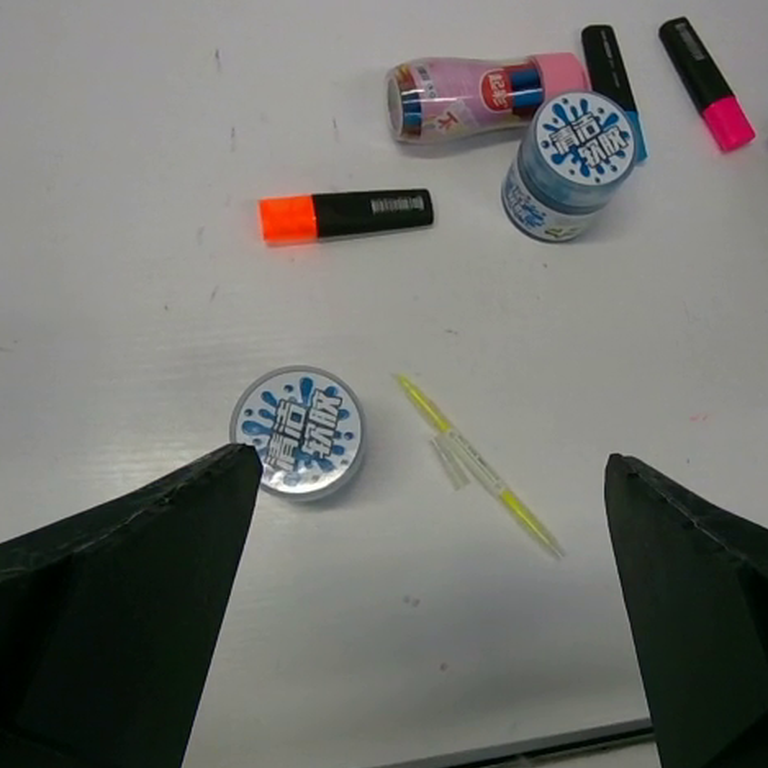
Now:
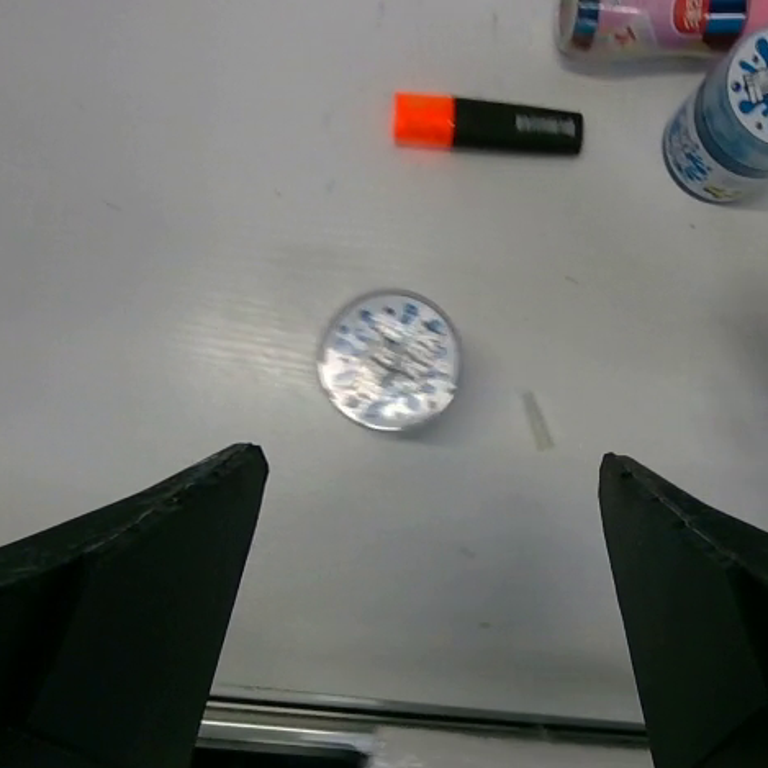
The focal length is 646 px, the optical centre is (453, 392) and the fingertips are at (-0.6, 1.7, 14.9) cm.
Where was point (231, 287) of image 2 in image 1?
[136, 402]
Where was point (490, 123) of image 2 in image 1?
[349, 211]
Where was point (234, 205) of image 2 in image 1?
[125, 327]
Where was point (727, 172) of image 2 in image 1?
[559, 214]
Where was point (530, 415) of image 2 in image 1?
[441, 459]
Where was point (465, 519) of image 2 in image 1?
[401, 568]
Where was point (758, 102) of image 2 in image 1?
[566, 153]
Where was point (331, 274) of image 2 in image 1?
[229, 370]
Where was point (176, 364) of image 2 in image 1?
[93, 486]
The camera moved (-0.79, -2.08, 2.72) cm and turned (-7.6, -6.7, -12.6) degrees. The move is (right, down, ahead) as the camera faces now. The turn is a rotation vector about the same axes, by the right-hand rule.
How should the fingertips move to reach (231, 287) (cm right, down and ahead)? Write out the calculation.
Match in image 1: (136, 402)
Lens distortion: small
Corrected for the turn = (136, 402) rotated by (7.6, 6.7, 12.6) degrees = (235, 259)
Disparity in y = 259 − 287 = -28 px
Pixels from centre = 259 − 392 = -133 px
Depth = (focal length × move down − pixels from centre × move ahead) / disparity = (646 × (-2.08) − (-133) × 2.72) / (-28) = (-1343.68 − (-361.76)) / (-28) = -981.92 / (-28) = 35.1 cm
Right of the camera = (x − centre x) × depth / focal length = (231 − 453) × 35.1 / 646 = -12.1 cm
Down from the camera = (y − centre y) × depth / focal length = (287 − 392) × 35.1 / 646 = -5.7 cm
From the fingertips = (right, down, depth) − fingertips = (-12.1, -5.7, 35.1) − (-0.6, 1.7, 14.9) = (-11.5, -7.4, 20.2) cm
Between the fingers? no
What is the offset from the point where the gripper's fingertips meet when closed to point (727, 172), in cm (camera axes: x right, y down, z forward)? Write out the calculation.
Match in image 1: (559, 214)
Lens distortion: small, but the parallax is too slight for a reliable depth
Estimated depth ≈ 32.8 cm
Right of the camera ≈ 14.1 cm
Down from the camera ≈ -11.3 cm
From the fingertips = (right, down, depth) − fingertips = (14.1, -11.3, 32.8) − (-0.6, 1.7, 14.9) = (14.7, -13.0, 17.9) cm
Between the fingers? no
